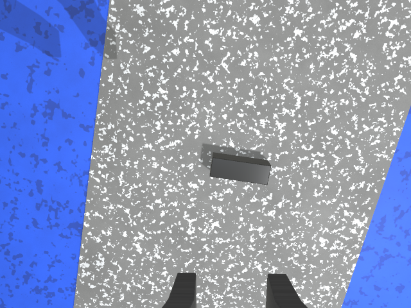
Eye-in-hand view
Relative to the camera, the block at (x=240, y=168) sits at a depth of fourteen inches.
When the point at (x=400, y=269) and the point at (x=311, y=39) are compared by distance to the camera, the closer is the point at (x=311, y=39).
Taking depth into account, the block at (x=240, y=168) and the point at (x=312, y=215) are four inches apart.
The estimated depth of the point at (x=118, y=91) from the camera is fourteen inches.
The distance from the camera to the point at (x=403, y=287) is sixteen inches.
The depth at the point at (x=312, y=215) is fifteen inches.
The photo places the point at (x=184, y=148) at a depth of fifteen inches.
